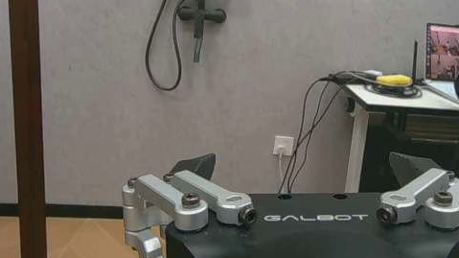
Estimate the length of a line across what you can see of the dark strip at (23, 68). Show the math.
Real size ≈ 5.3 cm
Edge pixels: (13, 69), (39, 68)
Apparent size = √((39 − 13)² + (69 − 68)²) = 26 px
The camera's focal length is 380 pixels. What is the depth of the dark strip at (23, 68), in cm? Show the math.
Distance = focal length × real size / apparent size = 380 × 5.3 / 26 = 77.5 cm
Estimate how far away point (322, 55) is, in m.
1.66
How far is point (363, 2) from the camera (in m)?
1.63
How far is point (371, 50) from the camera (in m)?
1.67
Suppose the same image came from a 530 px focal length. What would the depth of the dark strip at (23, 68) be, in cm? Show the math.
Distance = focal length × real size / apparent size = 530 × 5.3 / 26 = 108.0 cm
